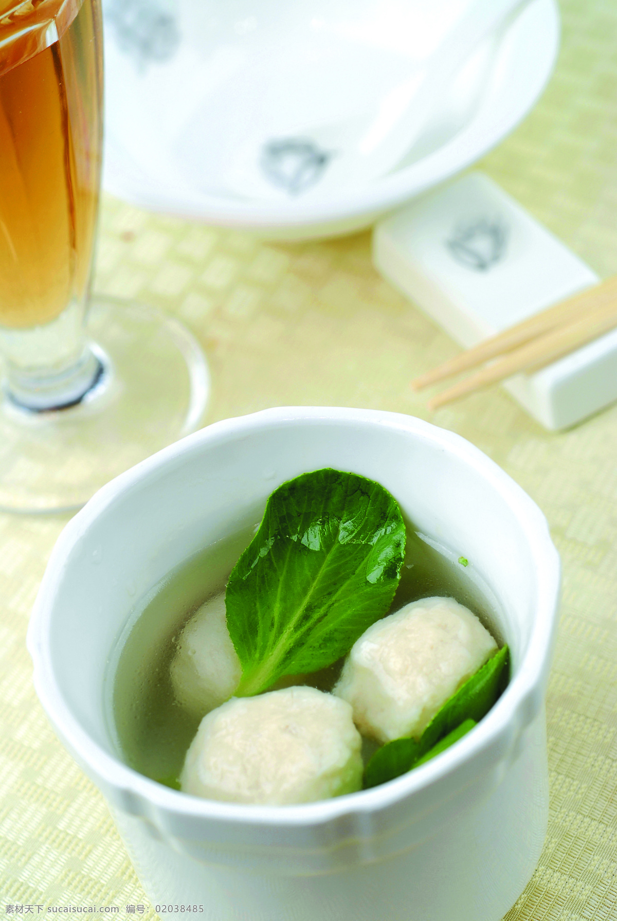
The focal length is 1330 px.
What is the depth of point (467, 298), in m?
0.44
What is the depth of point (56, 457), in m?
0.44
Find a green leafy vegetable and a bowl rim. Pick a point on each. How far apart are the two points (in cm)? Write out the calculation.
Green leafy vegetable: at (313, 575), depth ≈ 29.9 cm
Bowl rim: at (355, 804), depth ≈ 23.0 cm
Gap across the image ≈ 3.4 cm
Depth gap = 29.9 − 23.0 = 6.9 cm
Distance = √(gap across the image² + depth gap²) = √(3.4² + 6.9²) = 7.7 cm
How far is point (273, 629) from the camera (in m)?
0.30
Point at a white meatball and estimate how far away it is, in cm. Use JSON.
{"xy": [276, 750], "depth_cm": 26.1}
